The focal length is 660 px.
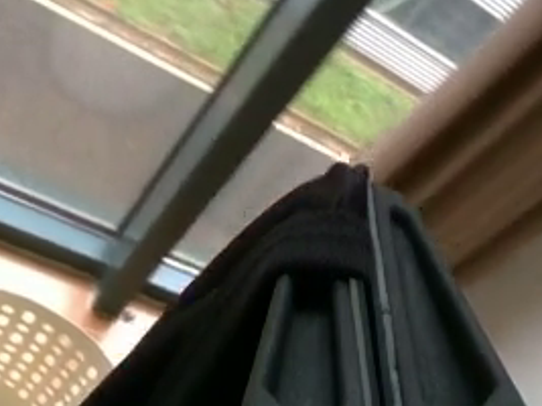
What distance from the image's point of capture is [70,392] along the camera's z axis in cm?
107.2

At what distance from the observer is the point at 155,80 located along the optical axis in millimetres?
1188

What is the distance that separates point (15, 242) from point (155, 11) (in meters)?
0.63

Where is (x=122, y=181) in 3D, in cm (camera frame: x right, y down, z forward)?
(-30.2, -4.3, 137.7)

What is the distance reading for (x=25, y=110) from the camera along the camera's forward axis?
127.8 centimetres

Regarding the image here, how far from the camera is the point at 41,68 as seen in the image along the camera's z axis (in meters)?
1.20

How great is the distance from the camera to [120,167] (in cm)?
135.0

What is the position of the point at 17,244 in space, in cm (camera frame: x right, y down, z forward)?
(-53.9, 9.0, 143.1)

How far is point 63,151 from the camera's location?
133.8 centimetres

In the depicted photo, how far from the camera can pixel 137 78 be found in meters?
1.19

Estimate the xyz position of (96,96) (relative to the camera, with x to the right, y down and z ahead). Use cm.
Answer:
(-31.6, -19.4, 123.1)

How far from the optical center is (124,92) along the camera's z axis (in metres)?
1.22

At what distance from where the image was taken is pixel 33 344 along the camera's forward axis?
3.477 ft
